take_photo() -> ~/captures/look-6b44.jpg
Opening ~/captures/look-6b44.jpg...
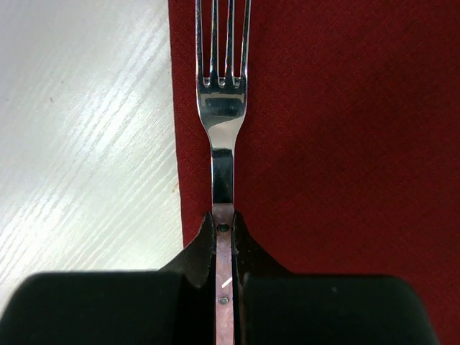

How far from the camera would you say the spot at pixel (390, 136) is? 5.9 inches
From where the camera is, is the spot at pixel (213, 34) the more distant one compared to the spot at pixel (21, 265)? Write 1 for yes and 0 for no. 0
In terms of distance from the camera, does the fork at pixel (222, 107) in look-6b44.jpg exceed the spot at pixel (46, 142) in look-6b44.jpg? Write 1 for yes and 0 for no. 0
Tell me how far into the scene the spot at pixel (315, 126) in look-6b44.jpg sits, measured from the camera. 6.0 inches
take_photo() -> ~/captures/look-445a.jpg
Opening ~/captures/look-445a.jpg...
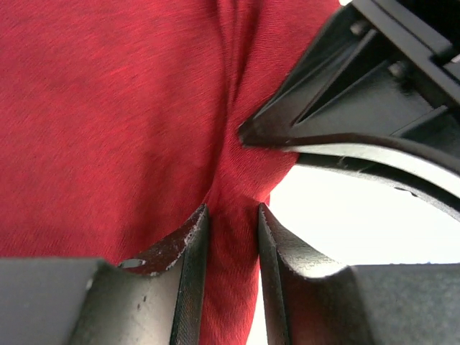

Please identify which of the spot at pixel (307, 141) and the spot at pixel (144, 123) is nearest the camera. the spot at pixel (307, 141)
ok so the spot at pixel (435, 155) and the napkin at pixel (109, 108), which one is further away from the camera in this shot the napkin at pixel (109, 108)
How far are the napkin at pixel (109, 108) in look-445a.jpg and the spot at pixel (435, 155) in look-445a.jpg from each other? 5.3 inches
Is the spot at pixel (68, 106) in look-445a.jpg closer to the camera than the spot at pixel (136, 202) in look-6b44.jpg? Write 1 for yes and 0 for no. 1
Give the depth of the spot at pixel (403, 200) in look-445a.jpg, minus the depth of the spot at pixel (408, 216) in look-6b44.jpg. 3.9 inches
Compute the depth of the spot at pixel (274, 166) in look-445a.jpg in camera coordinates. 5.7 inches
